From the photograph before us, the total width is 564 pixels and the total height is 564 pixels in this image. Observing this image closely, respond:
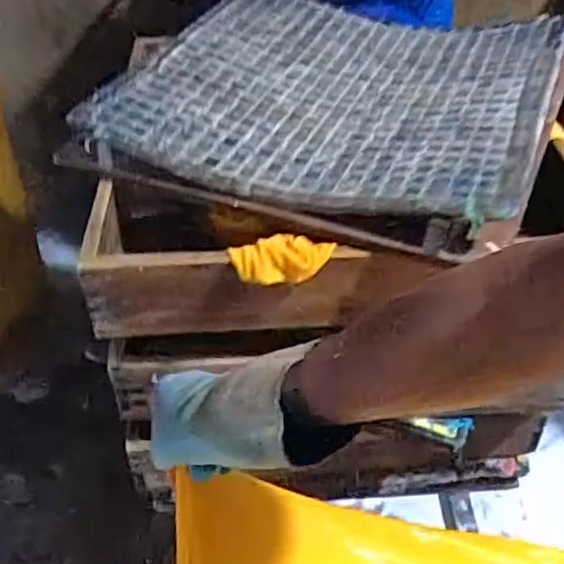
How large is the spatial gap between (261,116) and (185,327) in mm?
275

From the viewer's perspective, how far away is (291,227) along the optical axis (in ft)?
2.319

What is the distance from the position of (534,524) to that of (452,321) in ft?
3.939

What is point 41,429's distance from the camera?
5.470ft

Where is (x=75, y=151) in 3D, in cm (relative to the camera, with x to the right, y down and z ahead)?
(-22.8, -14.4, 76.3)

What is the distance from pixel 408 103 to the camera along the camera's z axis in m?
0.841

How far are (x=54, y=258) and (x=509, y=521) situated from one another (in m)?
1.357

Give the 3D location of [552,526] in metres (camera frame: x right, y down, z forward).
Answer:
(0.561, 0.507, 1.473)

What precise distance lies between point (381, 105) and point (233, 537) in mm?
520

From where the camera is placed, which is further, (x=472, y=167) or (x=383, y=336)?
(x=472, y=167)

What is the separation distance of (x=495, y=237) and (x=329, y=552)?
1.083 ft

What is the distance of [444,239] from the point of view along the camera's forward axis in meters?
0.639

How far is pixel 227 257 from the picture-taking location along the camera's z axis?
26.70 inches

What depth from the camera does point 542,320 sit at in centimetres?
42.0

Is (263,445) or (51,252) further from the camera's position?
(51,252)

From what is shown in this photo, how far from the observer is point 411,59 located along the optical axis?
0.956m

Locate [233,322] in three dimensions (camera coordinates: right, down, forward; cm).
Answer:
(-5.0, 4.2, 73.2)

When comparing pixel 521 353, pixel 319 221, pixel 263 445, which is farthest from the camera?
pixel 319 221

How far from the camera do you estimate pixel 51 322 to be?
5.388ft

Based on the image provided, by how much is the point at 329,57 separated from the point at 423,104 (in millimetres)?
179

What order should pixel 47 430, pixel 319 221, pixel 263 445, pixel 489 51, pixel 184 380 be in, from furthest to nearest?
1. pixel 47 430
2. pixel 489 51
3. pixel 319 221
4. pixel 184 380
5. pixel 263 445

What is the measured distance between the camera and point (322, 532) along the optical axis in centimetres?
66.6

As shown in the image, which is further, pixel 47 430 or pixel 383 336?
pixel 47 430
